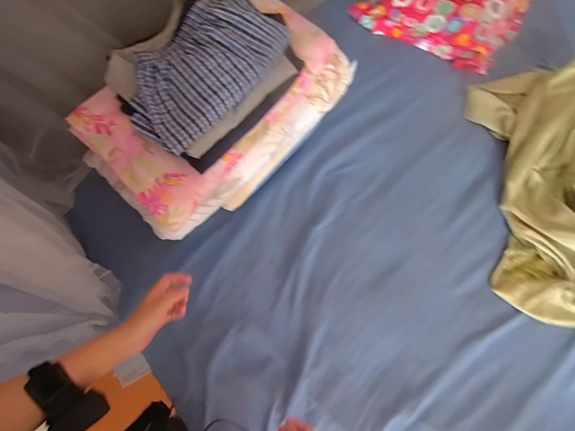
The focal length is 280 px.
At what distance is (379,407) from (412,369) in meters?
0.101

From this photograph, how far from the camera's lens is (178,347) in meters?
0.592

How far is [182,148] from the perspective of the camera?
16.86 inches

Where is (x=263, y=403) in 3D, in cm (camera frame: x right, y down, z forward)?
(-4.9, 37.2, 57.0)

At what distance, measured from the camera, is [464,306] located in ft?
2.099

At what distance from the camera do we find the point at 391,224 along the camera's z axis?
67.1 cm

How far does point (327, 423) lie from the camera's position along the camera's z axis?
0.572 meters

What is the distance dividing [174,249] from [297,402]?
40.5cm

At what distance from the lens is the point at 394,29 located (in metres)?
0.775

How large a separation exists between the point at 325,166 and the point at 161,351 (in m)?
0.551

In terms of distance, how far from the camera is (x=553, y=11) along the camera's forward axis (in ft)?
2.821

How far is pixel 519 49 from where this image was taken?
0.871 m

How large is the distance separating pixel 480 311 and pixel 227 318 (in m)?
0.549

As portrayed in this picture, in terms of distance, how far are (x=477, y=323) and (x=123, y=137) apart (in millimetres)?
805

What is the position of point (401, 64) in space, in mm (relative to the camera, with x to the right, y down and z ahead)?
(314, -421, 783)

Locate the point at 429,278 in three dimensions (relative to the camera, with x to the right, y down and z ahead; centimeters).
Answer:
(31.8, 14.1, 65.3)

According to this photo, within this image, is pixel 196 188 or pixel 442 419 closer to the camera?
pixel 196 188

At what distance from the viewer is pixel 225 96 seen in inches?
17.31

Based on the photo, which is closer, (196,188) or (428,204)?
(196,188)

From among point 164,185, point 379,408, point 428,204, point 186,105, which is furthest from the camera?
point 428,204

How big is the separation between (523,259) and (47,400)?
871 mm

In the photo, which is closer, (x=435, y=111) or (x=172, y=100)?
(x=172, y=100)

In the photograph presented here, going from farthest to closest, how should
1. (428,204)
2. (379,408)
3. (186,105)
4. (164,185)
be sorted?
(428,204), (379,408), (164,185), (186,105)
